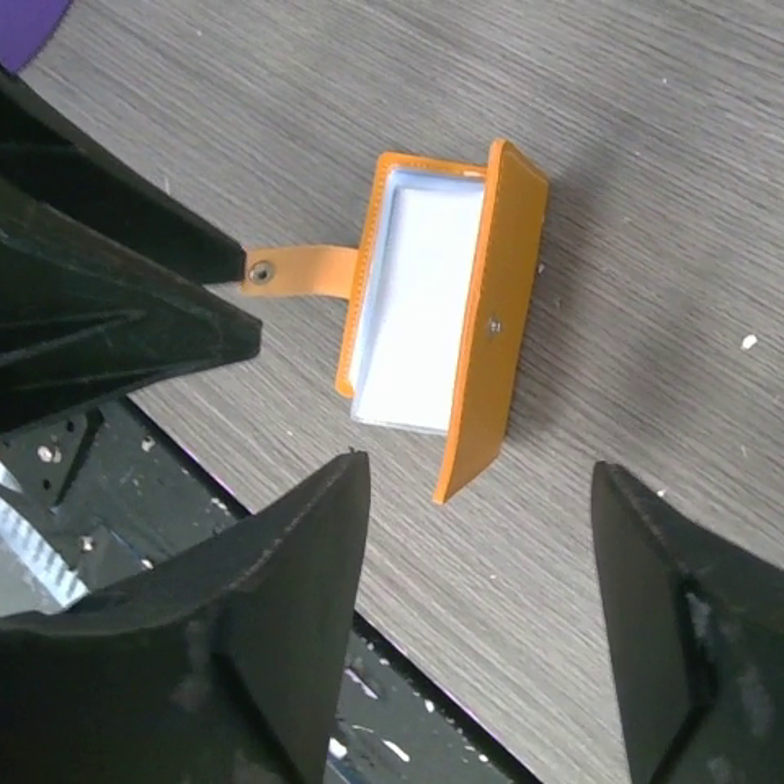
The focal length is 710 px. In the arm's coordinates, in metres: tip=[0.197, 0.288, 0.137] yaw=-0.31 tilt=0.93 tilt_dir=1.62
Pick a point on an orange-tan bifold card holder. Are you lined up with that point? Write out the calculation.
Orange-tan bifold card holder: pixel (433, 278)
Where the gripper would land if lowered vertically: (624, 431)
Offset right in the picture ≈ -0.066 m
Offset up in the picture ≈ 0.056 m
Picture right, in the arm's axes = (cos(yaw), sin(yaw)) = (cos(-0.31), sin(-0.31)) = (0.952, -0.305)
Picture up, in the arm's axes = (-sin(yaw), cos(yaw)) = (0.305, 0.952)
Move = offset right × picture right + offset up × picture up = -0.066 × (0.952, -0.305) + 0.056 × (0.305, 0.952) = (-0.046, 0.073) m
New position = tip + move = (0.197, 0.288) + (-0.046, 0.073) = (0.151, 0.361) m
Length of the move = √((-0.046)² + 0.073²) = 0.086 m
Lined up (within 0.02 m)? 0.086 ≥ 0.02, so no
